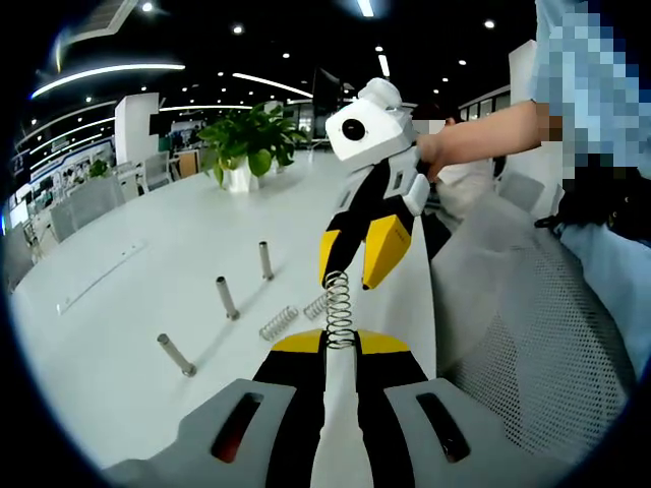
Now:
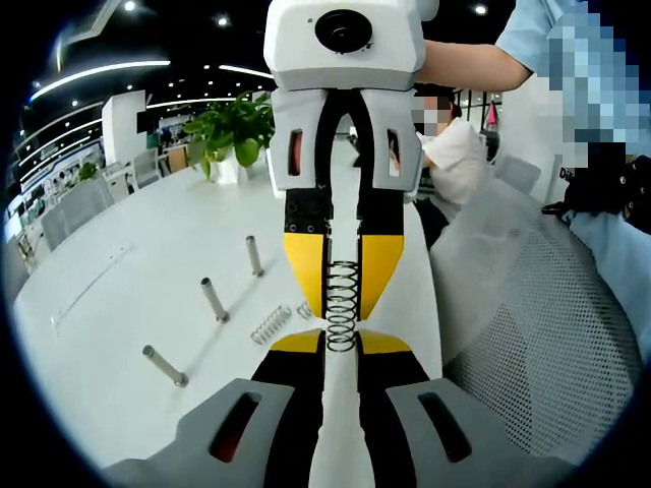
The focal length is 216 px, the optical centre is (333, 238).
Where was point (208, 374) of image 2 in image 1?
[216, 366]
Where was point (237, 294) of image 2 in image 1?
[248, 294]
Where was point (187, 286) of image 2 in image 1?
[199, 284]
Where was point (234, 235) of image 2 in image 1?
[246, 240]
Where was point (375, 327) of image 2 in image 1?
[375, 328]
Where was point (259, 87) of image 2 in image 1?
[272, 97]
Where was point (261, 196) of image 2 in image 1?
[273, 205]
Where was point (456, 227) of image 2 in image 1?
[457, 241]
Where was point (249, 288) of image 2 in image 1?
[259, 289]
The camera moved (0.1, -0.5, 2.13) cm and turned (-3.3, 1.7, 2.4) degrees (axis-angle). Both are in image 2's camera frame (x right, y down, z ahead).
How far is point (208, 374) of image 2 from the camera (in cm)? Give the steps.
In image 1: (216, 366)
Lens distortion: too large to triangulate
Depth ≈ 14.6 cm
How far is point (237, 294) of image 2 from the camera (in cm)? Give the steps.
In image 1: (248, 294)
Lens distortion: too large to triangulate
Depth ≈ 24.3 cm
